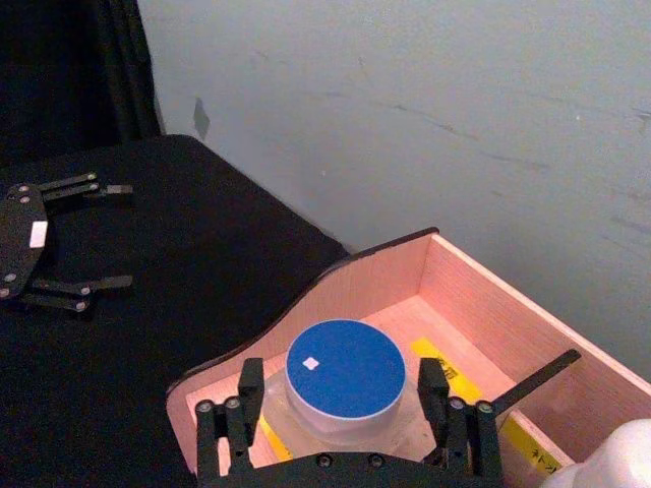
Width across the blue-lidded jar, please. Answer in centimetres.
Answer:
4.4
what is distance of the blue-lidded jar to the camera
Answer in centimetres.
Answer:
14.7
